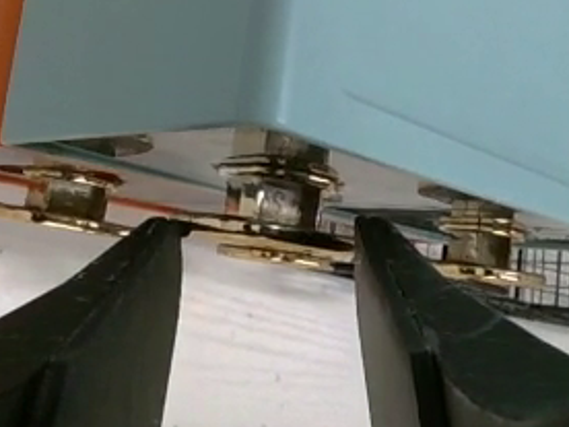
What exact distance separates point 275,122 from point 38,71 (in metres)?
0.058

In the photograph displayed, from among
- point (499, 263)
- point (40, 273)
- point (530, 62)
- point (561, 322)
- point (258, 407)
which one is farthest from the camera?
point (561, 322)

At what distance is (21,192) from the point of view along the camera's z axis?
0.239 meters

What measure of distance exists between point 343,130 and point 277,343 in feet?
0.700

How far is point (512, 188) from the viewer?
15.7cm

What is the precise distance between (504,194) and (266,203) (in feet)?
0.152

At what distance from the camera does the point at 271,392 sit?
32.0cm

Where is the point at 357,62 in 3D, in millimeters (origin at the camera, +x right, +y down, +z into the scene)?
(11, -23, 121)

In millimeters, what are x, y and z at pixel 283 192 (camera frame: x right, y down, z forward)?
(0, -4, 147)

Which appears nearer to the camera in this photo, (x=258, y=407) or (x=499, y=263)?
(x=499, y=263)

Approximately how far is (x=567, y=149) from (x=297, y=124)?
0.093 metres

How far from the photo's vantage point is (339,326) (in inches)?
13.78

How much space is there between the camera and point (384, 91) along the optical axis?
12.7 cm

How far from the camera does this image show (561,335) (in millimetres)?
508

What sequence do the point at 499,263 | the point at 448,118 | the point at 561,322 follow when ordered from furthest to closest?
the point at 561,322 → the point at 499,263 → the point at 448,118

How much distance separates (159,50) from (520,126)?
79 millimetres

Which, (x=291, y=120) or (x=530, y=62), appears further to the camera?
(x=530, y=62)

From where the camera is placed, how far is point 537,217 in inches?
6.73

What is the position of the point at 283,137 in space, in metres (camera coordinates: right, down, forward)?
(0.000, -0.011, 0.112)

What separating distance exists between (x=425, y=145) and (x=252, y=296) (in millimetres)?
185

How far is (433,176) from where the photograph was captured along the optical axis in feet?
0.448

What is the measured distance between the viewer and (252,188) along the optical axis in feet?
0.481

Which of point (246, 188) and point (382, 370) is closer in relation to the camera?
point (382, 370)
